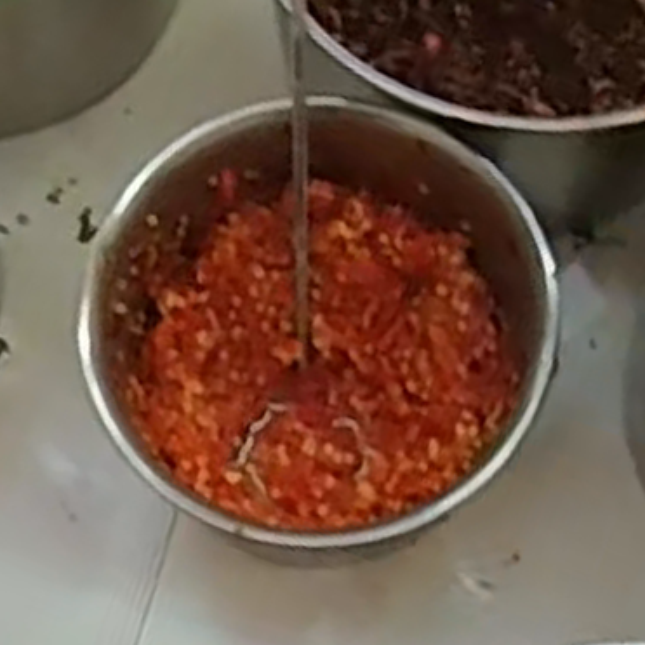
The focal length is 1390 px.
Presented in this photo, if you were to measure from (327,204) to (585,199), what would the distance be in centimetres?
12.6

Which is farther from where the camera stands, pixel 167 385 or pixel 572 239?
pixel 572 239

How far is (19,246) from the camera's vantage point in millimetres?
599

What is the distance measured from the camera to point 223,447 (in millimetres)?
534

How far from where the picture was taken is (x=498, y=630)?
539 mm

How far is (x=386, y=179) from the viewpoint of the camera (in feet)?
1.731

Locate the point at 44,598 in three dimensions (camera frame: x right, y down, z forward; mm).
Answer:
(-109, 109, 548)

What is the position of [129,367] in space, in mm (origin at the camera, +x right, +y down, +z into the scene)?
(-72, 17, 522)

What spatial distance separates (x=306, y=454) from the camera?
0.541 metres

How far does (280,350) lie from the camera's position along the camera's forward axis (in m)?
0.539

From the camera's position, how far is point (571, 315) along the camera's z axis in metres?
0.584

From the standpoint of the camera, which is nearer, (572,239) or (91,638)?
(91,638)

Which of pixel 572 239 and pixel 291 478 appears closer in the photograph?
pixel 291 478

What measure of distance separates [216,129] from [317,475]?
0.138m

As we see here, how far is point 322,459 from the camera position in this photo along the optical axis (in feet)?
1.768

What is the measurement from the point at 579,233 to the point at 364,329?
4.70 inches

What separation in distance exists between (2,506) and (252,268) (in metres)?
0.141

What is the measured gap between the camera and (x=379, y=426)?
0.540 metres

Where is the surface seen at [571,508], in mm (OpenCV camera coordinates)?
(99, 74, 556)

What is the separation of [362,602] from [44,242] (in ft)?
0.675

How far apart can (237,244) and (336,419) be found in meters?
0.079
